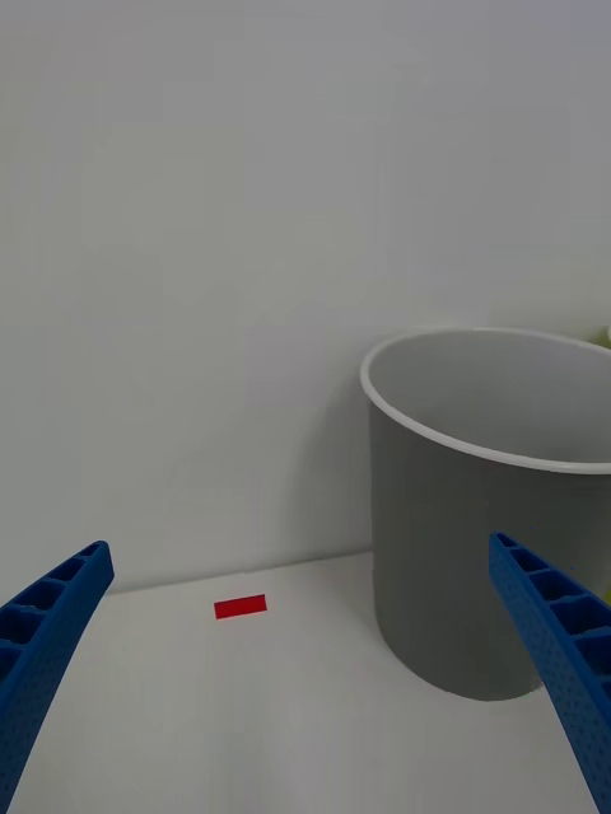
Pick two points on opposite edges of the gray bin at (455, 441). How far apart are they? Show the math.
True size ≈ 28.6 cm
Opposite edges: (486, 330), (486, 698)
Apparent size = 698 - 330 = 368 px
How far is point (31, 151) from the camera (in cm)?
30.1
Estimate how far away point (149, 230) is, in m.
0.336
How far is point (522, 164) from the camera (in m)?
0.372
